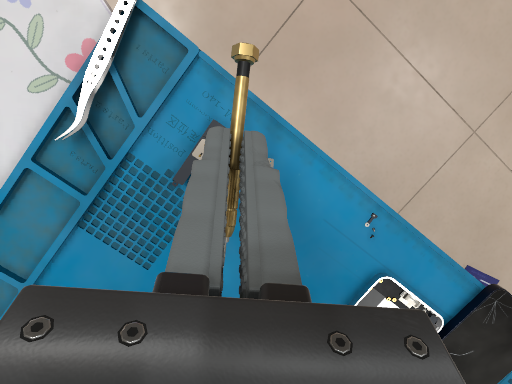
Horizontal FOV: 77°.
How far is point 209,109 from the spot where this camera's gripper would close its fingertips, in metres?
0.06

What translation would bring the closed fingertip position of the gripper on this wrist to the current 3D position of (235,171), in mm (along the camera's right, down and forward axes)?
(0, 15, -2)

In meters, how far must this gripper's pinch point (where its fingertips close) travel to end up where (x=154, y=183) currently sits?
0.09

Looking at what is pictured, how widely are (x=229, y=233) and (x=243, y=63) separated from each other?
0.286ft

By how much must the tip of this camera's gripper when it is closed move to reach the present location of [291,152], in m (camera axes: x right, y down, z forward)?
(0.036, -0.003, 0.062)

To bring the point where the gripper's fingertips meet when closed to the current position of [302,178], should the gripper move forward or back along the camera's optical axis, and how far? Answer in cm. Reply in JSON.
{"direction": "forward", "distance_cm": 6.7}

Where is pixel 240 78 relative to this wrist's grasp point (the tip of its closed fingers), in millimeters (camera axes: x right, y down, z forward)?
(3, -32, -5)

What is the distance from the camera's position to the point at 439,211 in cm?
96.4

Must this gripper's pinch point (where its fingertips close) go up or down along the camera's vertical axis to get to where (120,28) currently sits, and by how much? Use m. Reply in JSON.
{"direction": "up", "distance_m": 0.074}

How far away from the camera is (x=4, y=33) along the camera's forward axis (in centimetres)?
19.8

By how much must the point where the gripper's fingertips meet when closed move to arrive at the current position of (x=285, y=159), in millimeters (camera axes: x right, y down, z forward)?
(32, 2, 63)

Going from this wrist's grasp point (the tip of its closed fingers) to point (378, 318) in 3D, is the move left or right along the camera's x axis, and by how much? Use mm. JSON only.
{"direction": "right", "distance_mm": 35}

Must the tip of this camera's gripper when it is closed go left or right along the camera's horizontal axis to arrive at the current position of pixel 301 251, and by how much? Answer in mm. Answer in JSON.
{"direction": "right", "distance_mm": 46}

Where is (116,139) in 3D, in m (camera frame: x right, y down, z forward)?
(-0.095, -0.036, 0.217)

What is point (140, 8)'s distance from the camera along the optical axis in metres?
0.20

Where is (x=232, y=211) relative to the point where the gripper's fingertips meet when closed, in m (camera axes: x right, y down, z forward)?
(-0.002, 0.035, 0.000)

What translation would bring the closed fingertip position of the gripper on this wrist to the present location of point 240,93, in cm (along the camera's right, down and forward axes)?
(0.3, -2.5, -0.4)

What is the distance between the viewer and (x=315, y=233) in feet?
0.80
